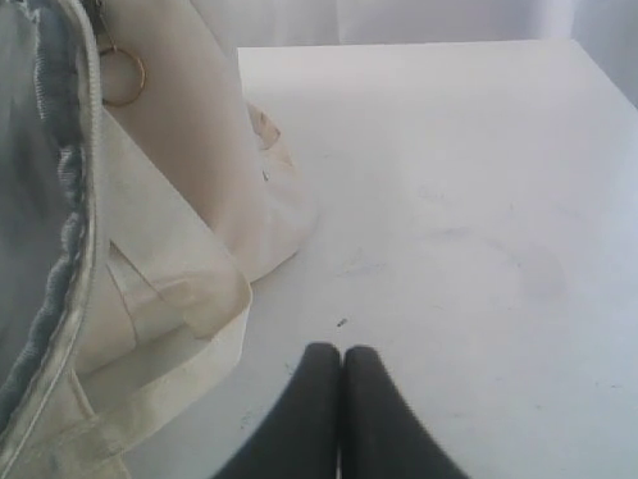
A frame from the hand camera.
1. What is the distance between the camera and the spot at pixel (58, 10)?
Depth: 7.5 inches.
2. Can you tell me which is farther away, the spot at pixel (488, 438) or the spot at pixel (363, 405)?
The spot at pixel (488, 438), it's more distant.
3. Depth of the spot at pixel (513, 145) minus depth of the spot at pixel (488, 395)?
It's 7.3 inches farther away.
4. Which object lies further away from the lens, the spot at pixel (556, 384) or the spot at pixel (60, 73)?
The spot at pixel (556, 384), it's more distant.
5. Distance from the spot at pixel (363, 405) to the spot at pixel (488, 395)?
Looks like 9.1 inches.
